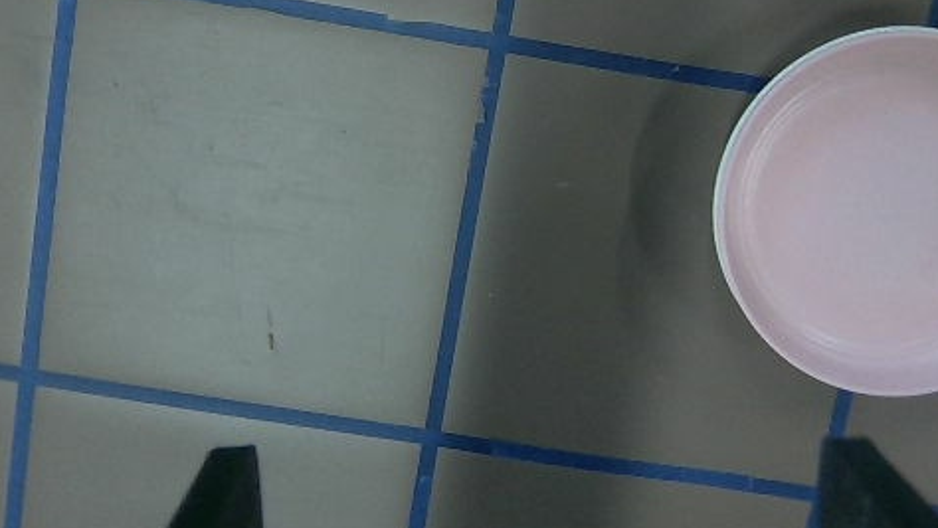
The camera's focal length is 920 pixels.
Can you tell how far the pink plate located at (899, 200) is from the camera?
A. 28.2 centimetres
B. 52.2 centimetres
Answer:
B.
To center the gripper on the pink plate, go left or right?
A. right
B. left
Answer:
A.
